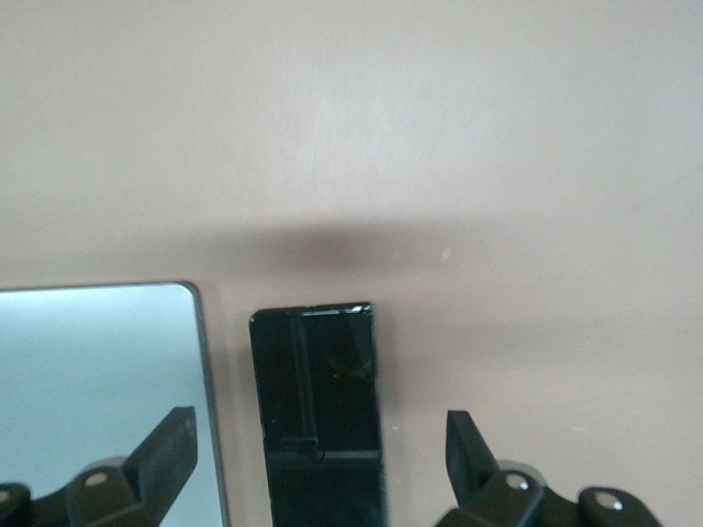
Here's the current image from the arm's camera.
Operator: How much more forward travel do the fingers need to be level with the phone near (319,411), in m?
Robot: Approximately 0.09m
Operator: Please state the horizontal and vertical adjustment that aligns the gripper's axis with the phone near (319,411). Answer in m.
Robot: Left: 0.01m and down: 0.04m
